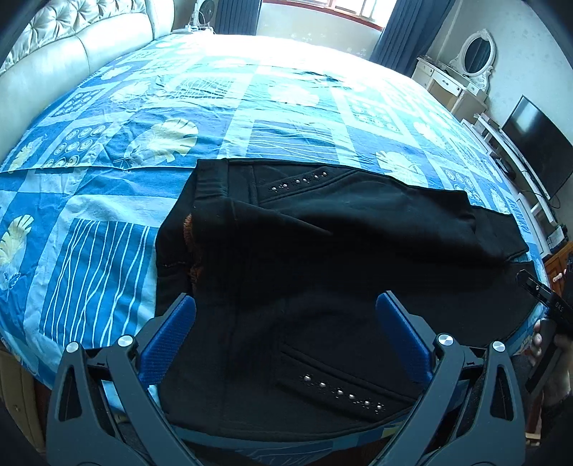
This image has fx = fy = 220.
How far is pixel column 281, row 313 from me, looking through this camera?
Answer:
Around 6.9 inches.
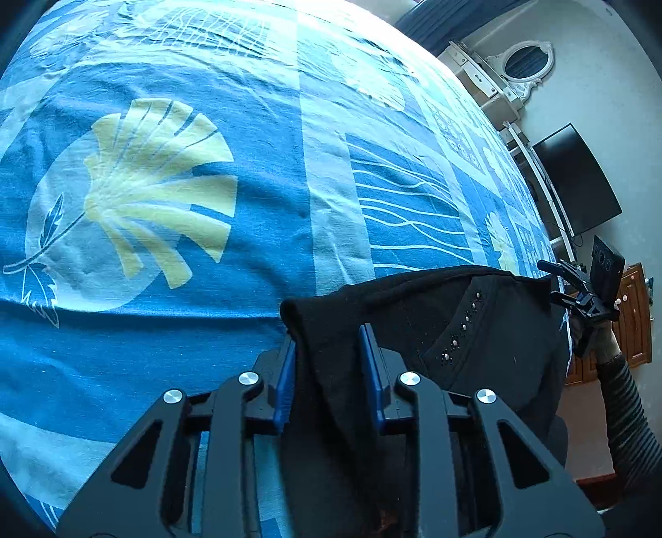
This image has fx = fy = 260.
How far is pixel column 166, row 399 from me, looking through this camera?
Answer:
Around 2.3 inches.
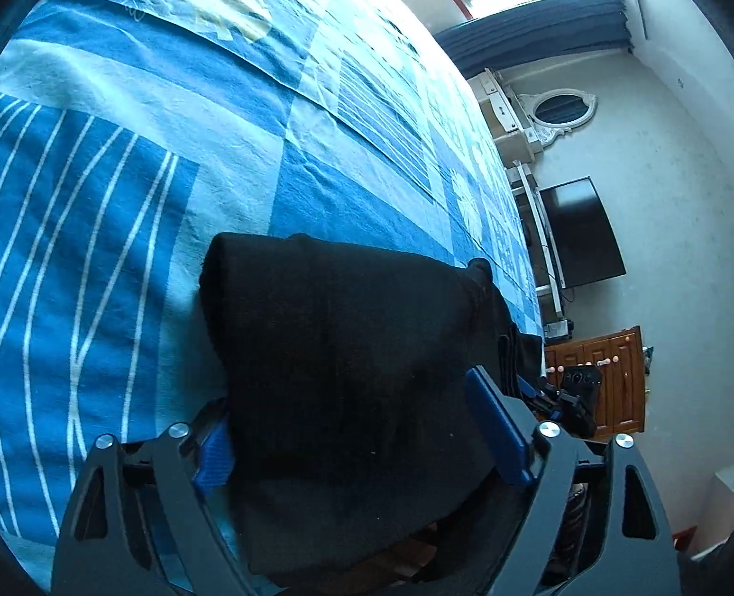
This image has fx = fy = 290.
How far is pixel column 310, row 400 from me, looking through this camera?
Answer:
Around 3.7 inches.
